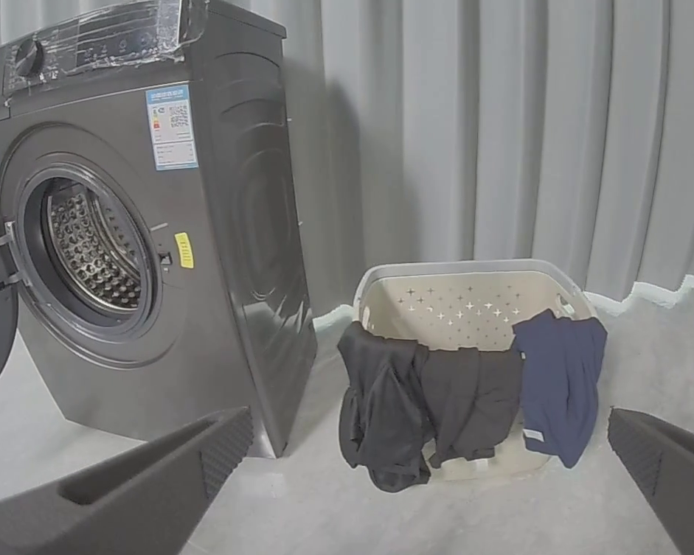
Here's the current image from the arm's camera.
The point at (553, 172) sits 96.0cm from the camera.
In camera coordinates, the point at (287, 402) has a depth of 84.0cm.
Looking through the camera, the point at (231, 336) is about 62.7cm away.
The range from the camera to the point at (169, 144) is 49.1cm.
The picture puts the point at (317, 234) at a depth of 110.9cm.
